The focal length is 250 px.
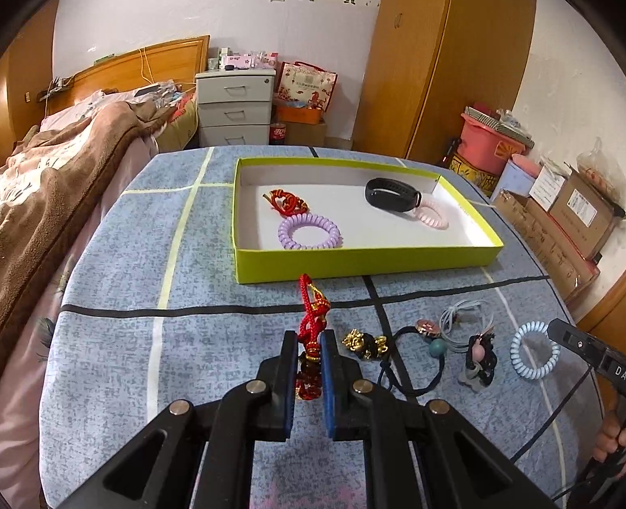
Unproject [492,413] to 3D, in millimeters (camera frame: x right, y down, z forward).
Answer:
(135, 114, 121)

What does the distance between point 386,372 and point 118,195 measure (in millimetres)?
629

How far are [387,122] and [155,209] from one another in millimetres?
1273

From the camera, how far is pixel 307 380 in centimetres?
10.6

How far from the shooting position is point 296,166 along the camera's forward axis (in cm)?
27.5

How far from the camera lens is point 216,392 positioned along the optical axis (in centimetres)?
11.8

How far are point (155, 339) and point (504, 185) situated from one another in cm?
120.1

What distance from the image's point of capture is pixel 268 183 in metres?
0.278

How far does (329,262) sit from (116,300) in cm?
16.4

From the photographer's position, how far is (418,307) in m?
0.182

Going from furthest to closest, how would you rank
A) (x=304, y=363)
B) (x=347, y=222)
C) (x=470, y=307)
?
(x=347, y=222)
(x=470, y=307)
(x=304, y=363)

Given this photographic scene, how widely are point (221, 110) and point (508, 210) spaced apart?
4.260ft

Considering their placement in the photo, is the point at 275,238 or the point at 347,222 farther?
the point at 347,222

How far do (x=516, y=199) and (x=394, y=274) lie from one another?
73.9cm

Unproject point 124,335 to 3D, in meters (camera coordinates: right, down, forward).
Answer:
(-0.126, 0.051, 0.125)

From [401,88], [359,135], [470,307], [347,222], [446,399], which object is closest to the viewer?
[446,399]

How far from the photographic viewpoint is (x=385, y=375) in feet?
0.457

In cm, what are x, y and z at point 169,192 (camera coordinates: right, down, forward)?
(-16.2, -7.3, 24.6)

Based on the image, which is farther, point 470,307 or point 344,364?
point 470,307

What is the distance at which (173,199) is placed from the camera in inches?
9.33

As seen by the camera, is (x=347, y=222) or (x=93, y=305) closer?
(x=93, y=305)

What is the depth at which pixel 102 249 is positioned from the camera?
0.171 metres

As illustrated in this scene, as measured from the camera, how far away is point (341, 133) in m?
1.714
